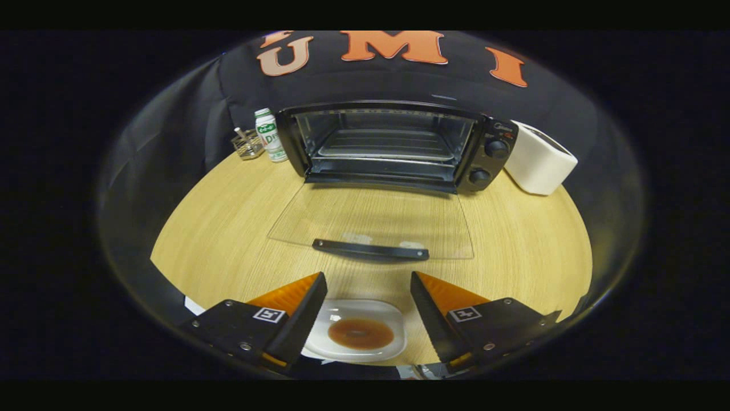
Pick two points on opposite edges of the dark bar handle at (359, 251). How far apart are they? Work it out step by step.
Physical span ≈ 14.0 cm
Endpoints: (311, 247), (429, 258)
Apparent span = sqrt((429 - 311)^2 + (258 - 247)^2) = 119 px
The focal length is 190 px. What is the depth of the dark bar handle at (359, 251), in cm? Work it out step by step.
Distance = focal length * physical span / apparent span = 190 * 14.0 / 119 = 22.4 cm
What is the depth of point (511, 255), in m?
0.227
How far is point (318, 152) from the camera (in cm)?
31.1
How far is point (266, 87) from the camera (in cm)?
49.9
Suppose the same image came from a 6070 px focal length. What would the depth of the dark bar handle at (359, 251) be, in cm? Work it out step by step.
Distance = focal length * physical span / apparent span = 6070 * 14.0 / 119 = 714.1 cm
